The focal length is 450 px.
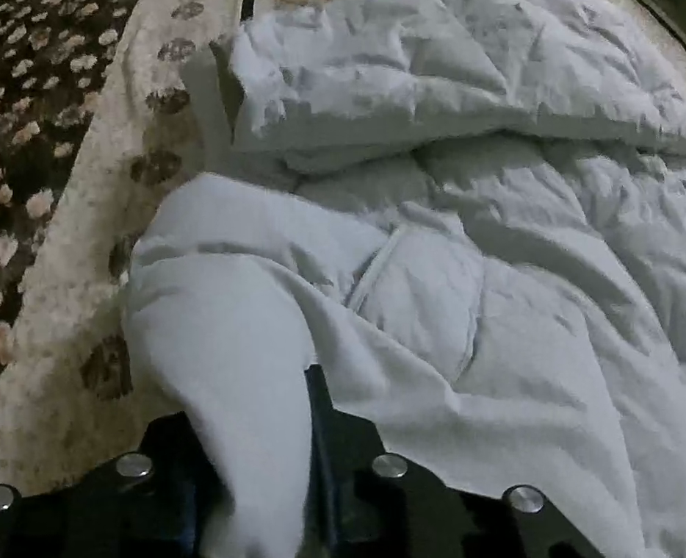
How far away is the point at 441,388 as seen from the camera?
0.17 meters

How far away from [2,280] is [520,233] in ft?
1.24

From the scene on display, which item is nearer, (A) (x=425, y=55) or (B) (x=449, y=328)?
(B) (x=449, y=328)

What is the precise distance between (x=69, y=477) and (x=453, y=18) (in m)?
0.41

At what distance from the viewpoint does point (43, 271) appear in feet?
0.97

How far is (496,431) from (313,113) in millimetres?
202

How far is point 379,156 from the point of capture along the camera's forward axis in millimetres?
296

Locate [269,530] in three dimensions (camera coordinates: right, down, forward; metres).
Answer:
(-0.012, 0.046, 0.073)

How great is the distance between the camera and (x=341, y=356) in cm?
17.0

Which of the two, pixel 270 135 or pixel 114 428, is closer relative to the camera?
pixel 114 428

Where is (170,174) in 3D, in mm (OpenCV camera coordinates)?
(-143, -89, 356)

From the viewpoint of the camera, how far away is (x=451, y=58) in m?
0.28

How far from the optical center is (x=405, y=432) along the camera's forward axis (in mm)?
168

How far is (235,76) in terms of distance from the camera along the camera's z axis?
0.25 metres

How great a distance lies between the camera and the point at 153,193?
0.34 m

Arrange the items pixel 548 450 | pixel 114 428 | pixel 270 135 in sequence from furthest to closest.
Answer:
pixel 270 135 > pixel 114 428 > pixel 548 450

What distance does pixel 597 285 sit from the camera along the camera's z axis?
22.5cm

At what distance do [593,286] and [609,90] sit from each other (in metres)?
0.18

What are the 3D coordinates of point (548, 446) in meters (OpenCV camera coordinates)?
(0.088, 0.068, 0.167)

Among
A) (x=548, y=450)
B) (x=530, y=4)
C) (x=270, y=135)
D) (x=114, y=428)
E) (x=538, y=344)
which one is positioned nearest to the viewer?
(x=548, y=450)

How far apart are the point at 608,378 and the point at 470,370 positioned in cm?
7.9
